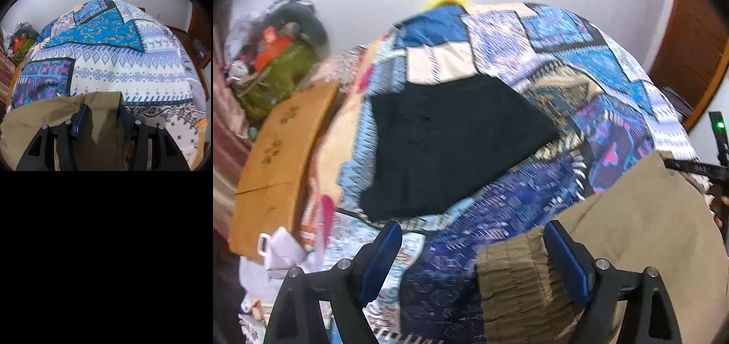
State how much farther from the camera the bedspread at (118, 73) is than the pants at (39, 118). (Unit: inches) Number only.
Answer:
2.8
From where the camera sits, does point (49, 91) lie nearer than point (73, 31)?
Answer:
yes
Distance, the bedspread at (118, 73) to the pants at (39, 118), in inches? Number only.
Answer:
5.7
